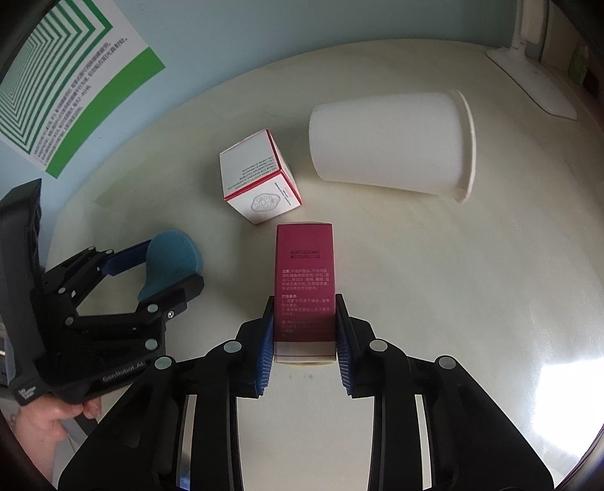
Estimate the crimson carton's real width, not how big it looks in the image. (Unit: millimeters) ~28 mm.
i need the depth for the crimson carton
(Unit: millimeters) ~108 mm.
Who's closer to the camera, the sponge or the white paper cup? The white paper cup.
What's the spatial distance between the sponge at pixel x=174, y=253 and the white paper cup at pixel x=389, y=144, in millimeters? ~166 mm.
